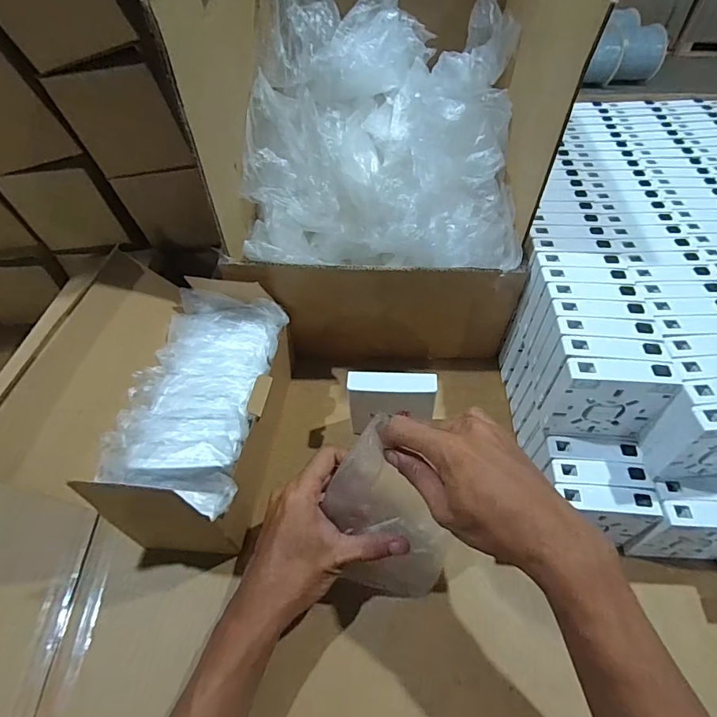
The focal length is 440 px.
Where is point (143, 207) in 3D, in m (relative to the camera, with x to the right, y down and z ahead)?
(-0.223, -0.160, 0.471)

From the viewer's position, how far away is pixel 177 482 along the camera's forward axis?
0.379 metres

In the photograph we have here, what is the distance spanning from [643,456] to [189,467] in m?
0.380

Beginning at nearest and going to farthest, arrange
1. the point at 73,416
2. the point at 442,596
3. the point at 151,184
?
the point at 73,416, the point at 442,596, the point at 151,184

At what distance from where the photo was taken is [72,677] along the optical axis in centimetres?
38.2

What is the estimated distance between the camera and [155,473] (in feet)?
1.250

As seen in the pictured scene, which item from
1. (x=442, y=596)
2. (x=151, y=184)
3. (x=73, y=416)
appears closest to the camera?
(x=73, y=416)

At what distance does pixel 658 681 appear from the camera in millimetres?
248

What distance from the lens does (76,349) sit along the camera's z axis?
0.379m

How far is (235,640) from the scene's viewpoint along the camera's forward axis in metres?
0.333

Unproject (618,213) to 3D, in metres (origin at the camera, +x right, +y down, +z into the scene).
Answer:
(0.286, -0.160, 0.448)

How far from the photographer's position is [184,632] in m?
0.399

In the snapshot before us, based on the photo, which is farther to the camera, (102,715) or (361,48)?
(361,48)

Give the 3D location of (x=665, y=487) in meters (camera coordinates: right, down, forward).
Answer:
(0.259, 0.106, 0.364)

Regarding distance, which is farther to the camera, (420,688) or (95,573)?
(95,573)

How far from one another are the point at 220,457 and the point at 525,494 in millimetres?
238

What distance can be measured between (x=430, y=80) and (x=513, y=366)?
332mm

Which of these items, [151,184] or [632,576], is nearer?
[632,576]

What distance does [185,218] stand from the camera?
0.482 m

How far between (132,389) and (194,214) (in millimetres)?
198

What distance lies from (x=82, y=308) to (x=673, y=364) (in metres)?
0.487

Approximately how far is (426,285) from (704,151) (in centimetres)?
43.5

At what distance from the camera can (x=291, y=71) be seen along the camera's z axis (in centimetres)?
44.2
